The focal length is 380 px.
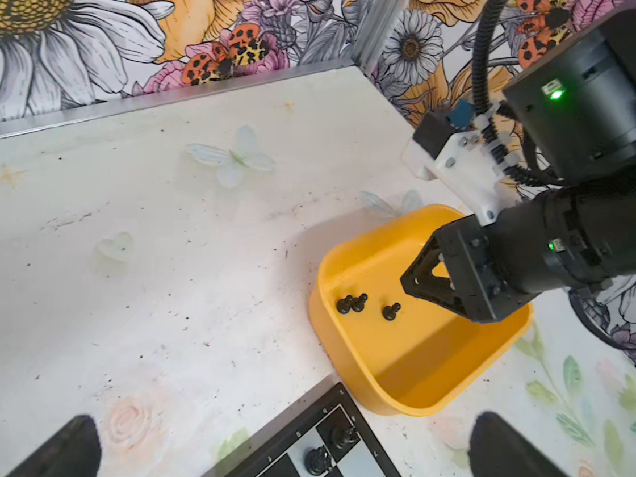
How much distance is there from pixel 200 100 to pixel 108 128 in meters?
0.134

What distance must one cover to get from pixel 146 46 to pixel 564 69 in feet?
1.529

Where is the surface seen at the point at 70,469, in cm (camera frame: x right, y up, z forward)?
(-5.4, -4.7, 8.1)

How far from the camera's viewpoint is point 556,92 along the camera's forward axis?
0.640 ft

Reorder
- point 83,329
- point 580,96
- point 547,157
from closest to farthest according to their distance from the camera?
point 580,96, point 547,157, point 83,329

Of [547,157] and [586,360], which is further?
[586,360]

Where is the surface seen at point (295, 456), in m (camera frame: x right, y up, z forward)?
(-0.021, -0.170, 0.329)

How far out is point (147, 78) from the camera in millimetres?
508

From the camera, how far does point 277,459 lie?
32.3cm

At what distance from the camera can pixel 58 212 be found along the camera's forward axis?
1.232 ft

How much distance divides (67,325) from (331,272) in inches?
10.15

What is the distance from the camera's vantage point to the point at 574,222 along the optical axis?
9.10 inches

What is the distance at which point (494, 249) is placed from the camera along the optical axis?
10.63 inches

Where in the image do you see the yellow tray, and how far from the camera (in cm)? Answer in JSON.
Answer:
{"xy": [416, 381], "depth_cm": 42.2}

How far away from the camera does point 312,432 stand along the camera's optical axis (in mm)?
344

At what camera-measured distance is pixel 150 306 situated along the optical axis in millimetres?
363

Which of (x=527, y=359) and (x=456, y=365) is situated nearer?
(x=456, y=365)

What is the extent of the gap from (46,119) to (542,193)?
1.688 ft
